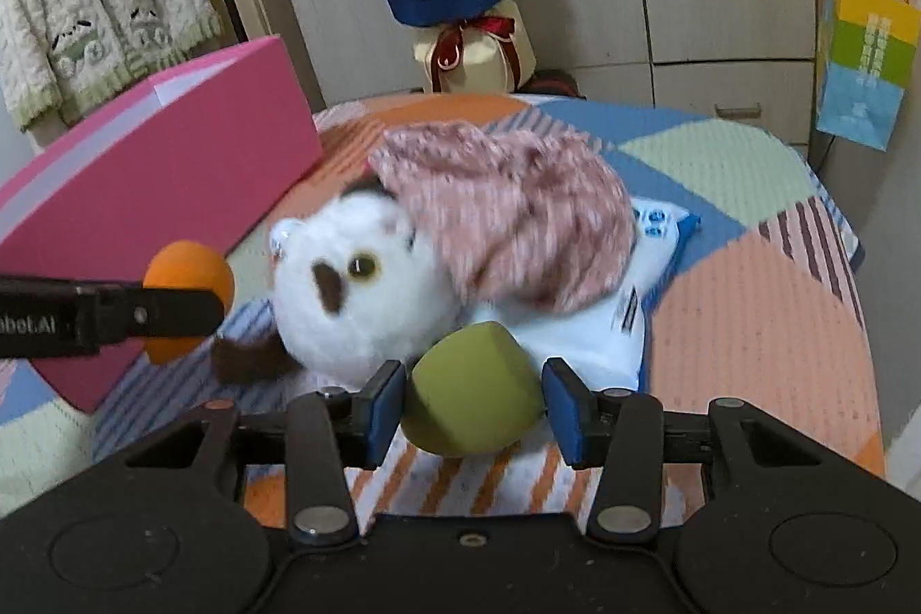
### In image pixels, stepping by dx = x of the white plush at (362, 315) minus x of the blue-and-white packet at (644, 266) moves you which way, right or left? Return JSON.
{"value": "left"}

### Which direction, right or left from the camera's perspective, does the blue-and-white packet at (644, 266) travel if someone pushes it directly away from the green sponge at (473, 397)? Return JSON.
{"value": "right"}

### If a radar at the camera scanned the scene, which of the green sponge at (473, 397) or the blue-and-white packet at (644, 266) would give the longer echo delay? Return JSON.
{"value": "the blue-and-white packet"}

